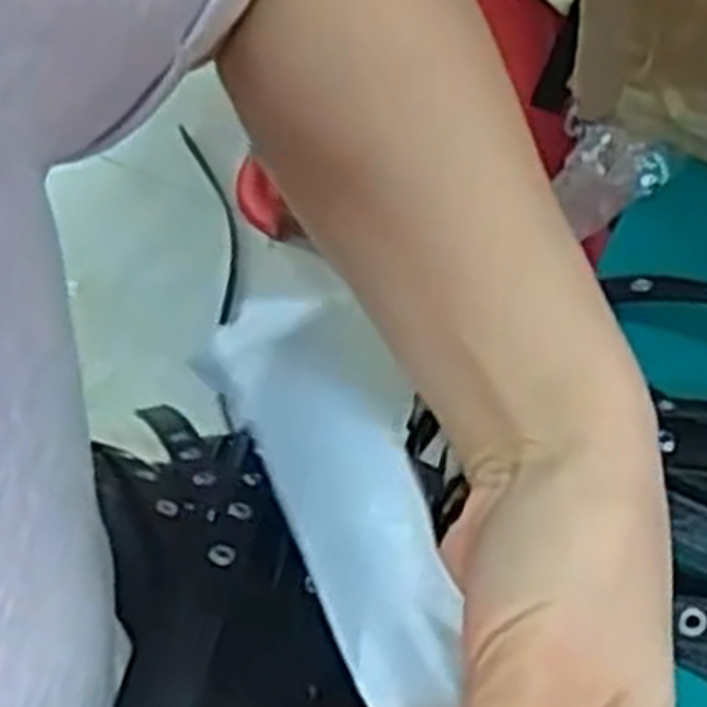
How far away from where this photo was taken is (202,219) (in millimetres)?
1354

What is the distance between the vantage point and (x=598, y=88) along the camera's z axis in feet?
1.735

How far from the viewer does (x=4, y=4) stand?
0.942 ft

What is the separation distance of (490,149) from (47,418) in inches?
5.54

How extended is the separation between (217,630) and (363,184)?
21.1 cm

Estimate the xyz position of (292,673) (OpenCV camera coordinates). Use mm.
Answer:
(-24, 126, 498)

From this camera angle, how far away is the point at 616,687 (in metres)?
0.287

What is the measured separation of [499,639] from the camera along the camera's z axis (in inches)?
11.39

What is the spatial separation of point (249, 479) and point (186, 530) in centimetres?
5.1

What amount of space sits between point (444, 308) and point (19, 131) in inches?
4.56

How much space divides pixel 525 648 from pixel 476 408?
7.4 centimetres

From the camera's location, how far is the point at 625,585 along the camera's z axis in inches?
11.31

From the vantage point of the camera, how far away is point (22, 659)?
0.998 ft

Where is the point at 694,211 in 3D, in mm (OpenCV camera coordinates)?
(144, -60, 527)

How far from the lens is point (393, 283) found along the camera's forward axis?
0.354 meters

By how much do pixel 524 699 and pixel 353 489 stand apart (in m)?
0.108

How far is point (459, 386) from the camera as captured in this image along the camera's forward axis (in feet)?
1.116

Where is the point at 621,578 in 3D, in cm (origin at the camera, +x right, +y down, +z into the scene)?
(6.2, 5.2, 28.8)
